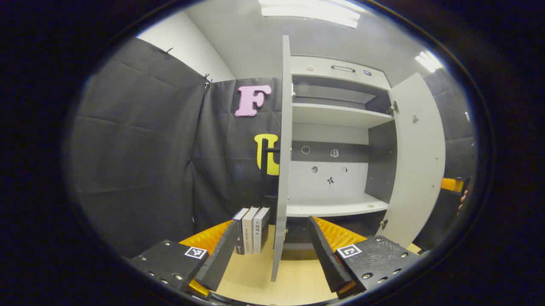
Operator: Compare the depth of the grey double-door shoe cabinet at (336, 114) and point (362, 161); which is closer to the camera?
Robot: the grey double-door shoe cabinet at (336, 114)
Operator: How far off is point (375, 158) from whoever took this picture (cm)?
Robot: 50.2 cm
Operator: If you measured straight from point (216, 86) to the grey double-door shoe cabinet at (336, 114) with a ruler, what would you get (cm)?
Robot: 95.0 cm
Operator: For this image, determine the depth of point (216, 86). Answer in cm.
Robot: 90.2 cm
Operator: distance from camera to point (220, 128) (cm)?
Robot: 86.8 cm
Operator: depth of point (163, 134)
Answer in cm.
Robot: 69.6 cm
